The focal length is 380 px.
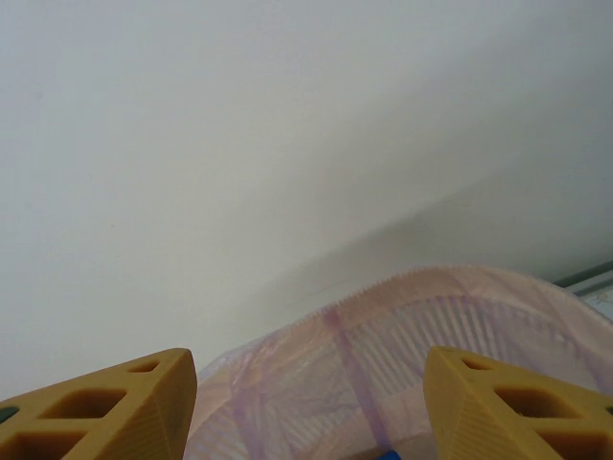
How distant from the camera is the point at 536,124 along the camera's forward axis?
1.165 feet

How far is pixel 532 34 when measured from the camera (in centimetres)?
30.6

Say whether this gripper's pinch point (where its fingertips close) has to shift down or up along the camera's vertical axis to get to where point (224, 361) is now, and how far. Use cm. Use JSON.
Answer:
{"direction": "down", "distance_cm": 4.2}

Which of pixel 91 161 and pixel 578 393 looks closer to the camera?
pixel 578 393

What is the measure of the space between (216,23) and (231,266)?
242 mm

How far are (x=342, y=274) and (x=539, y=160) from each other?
24.1cm

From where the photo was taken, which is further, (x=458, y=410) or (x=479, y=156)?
(x=479, y=156)

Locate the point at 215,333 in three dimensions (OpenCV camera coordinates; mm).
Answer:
(-119, 134, 485)

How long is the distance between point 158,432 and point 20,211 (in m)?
0.370

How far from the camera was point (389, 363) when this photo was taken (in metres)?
0.242

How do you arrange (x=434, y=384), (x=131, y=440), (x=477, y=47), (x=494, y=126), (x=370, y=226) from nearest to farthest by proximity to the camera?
(x=131, y=440)
(x=434, y=384)
(x=477, y=47)
(x=494, y=126)
(x=370, y=226)

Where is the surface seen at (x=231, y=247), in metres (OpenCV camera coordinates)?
(-0.082, 0.020, 0.404)

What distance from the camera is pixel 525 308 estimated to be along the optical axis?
17.5cm

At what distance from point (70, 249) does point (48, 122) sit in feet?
0.443

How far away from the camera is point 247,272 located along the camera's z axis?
429 millimetres

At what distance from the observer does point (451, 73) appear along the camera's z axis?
1.043 ft

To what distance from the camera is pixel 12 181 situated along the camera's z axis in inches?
13.11

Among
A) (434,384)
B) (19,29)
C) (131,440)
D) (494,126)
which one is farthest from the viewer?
(494,126)

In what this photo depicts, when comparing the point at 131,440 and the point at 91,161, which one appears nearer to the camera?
the point at 131,440

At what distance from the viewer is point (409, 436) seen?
0.954ft

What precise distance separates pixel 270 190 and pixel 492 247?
10.91 inches

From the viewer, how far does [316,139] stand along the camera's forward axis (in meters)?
0.341

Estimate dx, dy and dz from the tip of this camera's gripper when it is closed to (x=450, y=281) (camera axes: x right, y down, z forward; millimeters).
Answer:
(76, -6, 108)

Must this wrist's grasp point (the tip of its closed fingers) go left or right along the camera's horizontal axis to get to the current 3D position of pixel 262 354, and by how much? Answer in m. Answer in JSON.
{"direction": "left", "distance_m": 0.026}

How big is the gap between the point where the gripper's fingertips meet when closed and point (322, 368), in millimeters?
143

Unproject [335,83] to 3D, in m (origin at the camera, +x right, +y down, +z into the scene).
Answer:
(0.023, -0.120, 0.312)

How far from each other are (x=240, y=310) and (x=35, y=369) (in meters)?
0.292
